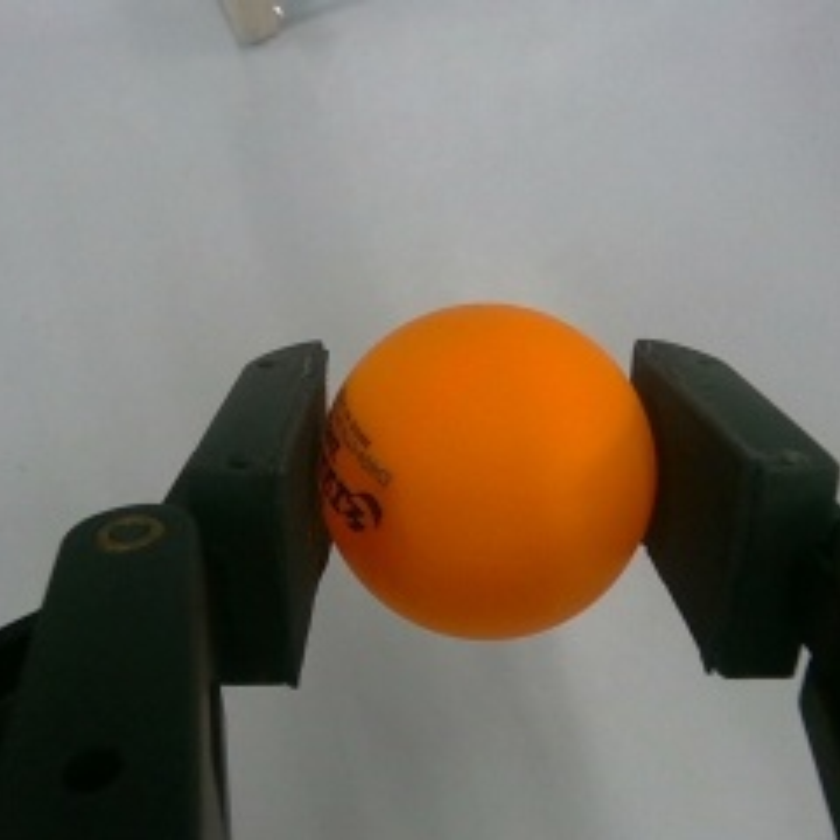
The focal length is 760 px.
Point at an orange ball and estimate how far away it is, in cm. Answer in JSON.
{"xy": [484, 470], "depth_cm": 8.6}
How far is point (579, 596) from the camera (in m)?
0.091
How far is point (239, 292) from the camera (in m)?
0.198
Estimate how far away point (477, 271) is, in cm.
19.4
